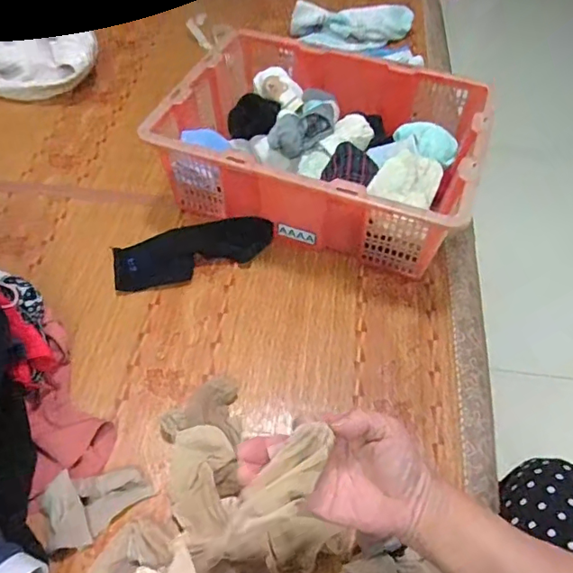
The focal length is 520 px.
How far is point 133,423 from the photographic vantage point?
636mm

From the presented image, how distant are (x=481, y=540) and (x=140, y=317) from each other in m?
0.507

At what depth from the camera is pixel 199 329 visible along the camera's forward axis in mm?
717

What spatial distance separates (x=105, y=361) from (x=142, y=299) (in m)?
0.105

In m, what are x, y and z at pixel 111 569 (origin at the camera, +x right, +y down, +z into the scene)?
(-0.180, 0.291, 0.532)

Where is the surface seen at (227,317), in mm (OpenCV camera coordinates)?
(-83, 44, 731)

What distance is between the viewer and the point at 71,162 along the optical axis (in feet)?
2.991

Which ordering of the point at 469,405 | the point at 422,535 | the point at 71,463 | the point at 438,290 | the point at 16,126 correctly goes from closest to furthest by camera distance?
1. the point at 422,535
2. the point at 71,463
3. the point at 469,405
4. the point at 438,290
5. the point at 16,126

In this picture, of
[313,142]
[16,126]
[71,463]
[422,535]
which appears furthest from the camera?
[16,126]

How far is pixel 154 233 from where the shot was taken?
2.667 ft

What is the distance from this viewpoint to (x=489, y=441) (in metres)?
0.650

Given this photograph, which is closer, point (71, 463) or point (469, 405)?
point (71, 463)

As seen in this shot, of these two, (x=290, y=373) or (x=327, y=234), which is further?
(x=327, y=234)

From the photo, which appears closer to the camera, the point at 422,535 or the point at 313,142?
the point at 422,535

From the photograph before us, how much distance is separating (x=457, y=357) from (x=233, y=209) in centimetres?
38.8

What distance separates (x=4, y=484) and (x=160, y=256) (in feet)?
1.210

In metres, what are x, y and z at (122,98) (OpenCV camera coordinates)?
(-0.325, -0.373, 1.029)

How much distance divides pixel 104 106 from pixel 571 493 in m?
0.978

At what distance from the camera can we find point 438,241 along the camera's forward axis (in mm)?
688

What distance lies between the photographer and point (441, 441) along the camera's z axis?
639mm

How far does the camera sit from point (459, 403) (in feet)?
2.202

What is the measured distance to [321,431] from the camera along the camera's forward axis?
1.306 ft

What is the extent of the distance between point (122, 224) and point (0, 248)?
0.182m
